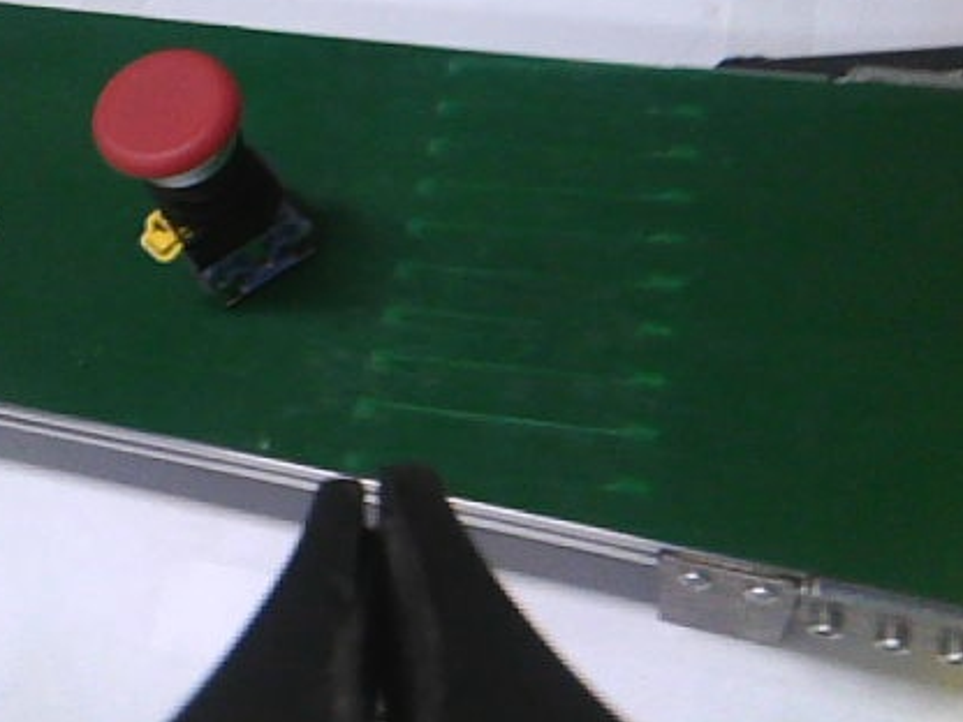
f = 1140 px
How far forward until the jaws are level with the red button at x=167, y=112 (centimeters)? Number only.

17.8

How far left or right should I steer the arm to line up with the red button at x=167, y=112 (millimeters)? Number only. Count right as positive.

-54

